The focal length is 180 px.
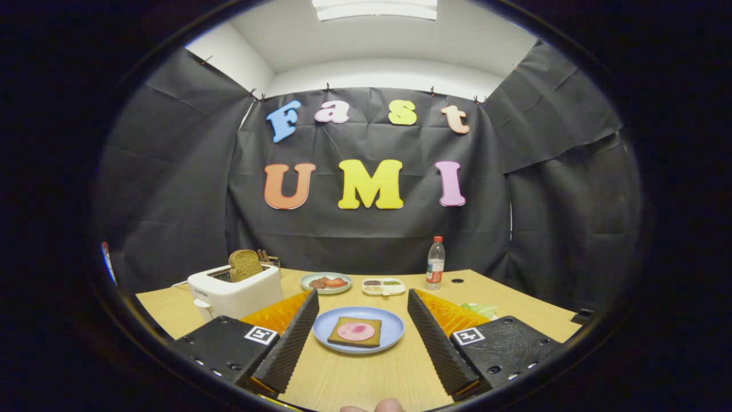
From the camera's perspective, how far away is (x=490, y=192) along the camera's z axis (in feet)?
3.490

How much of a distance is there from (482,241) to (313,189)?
1144 millimetres

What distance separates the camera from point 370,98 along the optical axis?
1110 mm

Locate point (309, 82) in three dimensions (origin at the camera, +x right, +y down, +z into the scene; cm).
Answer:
(-52.1, -123.5, 110.9)

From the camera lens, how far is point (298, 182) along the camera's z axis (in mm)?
1035

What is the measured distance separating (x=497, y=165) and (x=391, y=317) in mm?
1286

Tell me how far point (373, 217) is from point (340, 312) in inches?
26.76

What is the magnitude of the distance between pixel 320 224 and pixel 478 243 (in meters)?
1.010

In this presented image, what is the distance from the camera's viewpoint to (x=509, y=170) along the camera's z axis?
1.004m

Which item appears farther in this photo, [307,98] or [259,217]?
[307,98]

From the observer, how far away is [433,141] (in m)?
1.107

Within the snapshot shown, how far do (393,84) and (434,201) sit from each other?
112.1cm

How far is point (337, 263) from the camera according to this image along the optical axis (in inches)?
38.86

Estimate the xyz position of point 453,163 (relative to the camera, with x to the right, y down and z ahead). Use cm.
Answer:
(53.7, -34.7, 109.3)

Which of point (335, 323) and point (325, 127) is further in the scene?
point (325, 127)

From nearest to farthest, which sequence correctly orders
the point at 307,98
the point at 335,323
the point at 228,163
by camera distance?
the point at 335,323
the point at 228,163
the point at 307,98

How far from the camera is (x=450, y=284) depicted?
667mm

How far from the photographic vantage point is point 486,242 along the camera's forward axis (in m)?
1.042

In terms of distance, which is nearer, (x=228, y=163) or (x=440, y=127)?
(x=228, y=163)

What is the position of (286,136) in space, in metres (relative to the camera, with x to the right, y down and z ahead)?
(-0.571, -0.569, 1.056)

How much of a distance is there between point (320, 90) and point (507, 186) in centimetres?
162.1

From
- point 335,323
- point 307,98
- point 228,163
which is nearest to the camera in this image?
point 335,323

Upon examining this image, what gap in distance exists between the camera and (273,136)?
3.434 feet
